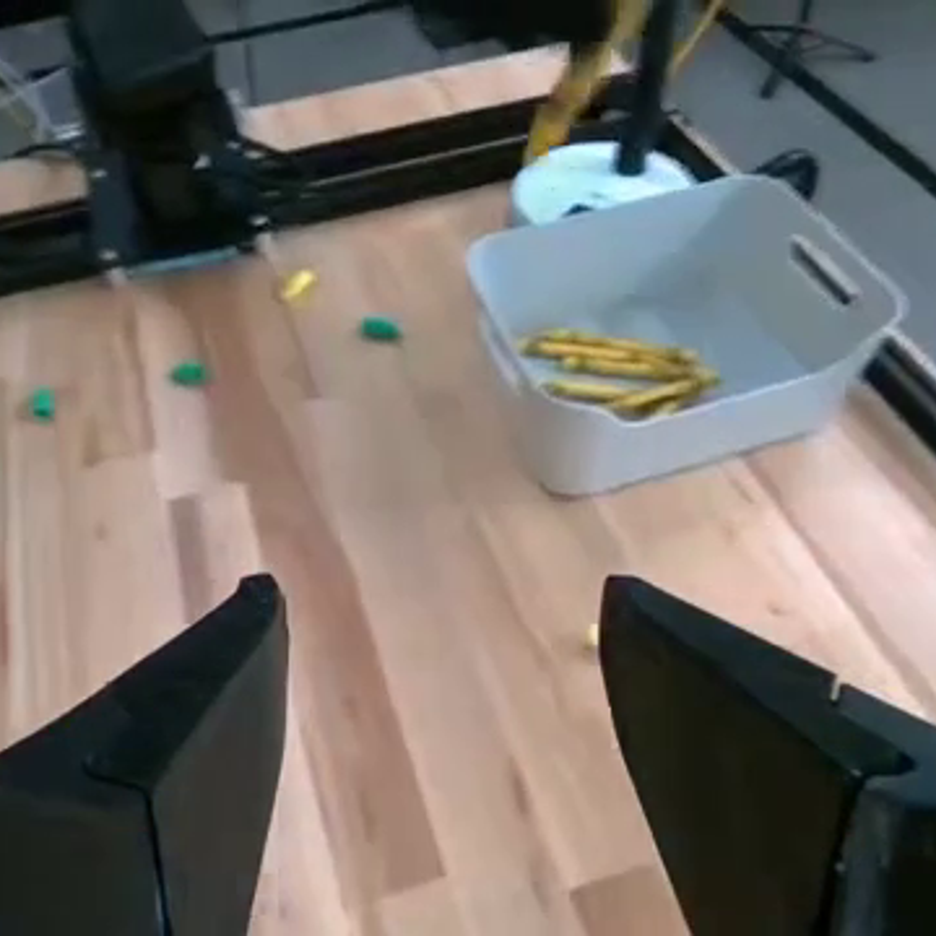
For a two-finger grasp, how wide is the white bin seen at (711, 269)?
Answer:
Somewhere near 8.0 inches.
Distance of the white bin seen at (711, 269) from the lens?
Answer:
The depth is 20.5 inches.
